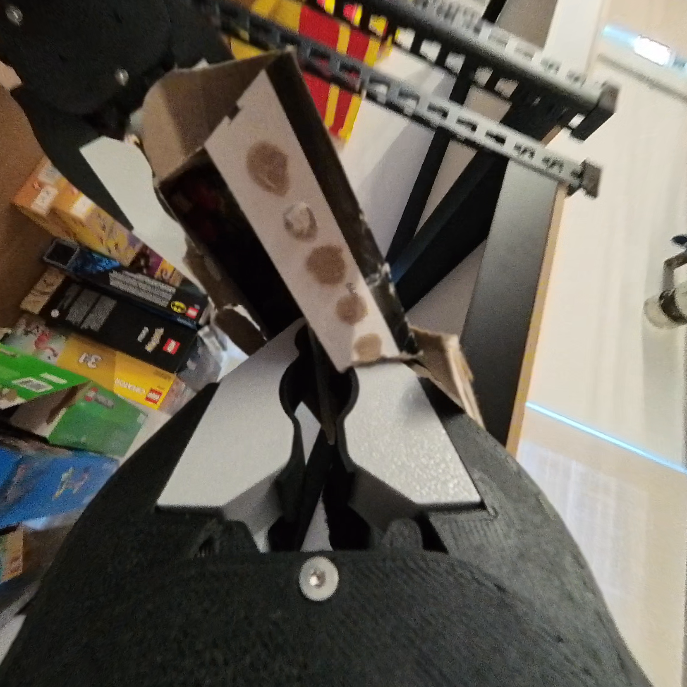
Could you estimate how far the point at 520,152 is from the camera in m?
0.328

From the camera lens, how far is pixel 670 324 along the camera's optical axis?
110.5 centimetres

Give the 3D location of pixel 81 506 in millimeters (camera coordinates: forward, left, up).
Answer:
(475, 397, -248)

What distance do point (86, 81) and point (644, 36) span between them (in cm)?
243.9

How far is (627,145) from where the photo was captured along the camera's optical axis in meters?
1.382

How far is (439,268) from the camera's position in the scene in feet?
1.789

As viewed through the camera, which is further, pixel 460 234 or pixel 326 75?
pixel 460 234

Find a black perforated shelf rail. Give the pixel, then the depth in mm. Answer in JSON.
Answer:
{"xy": [482, 47], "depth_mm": 352}

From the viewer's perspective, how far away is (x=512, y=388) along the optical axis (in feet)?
0.848

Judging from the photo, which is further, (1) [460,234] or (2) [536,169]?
(1) [460,234]

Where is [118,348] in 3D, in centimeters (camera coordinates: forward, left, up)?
(50.1, 35.5, -0.9)

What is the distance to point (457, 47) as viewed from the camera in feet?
1.165

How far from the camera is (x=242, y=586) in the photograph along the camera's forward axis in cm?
4.8

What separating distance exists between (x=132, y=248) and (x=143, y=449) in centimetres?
60.7

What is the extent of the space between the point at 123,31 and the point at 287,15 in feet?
3.176

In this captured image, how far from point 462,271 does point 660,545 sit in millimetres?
1014

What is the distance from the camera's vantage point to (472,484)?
69 millimetres

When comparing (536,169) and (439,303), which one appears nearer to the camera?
(536,169)
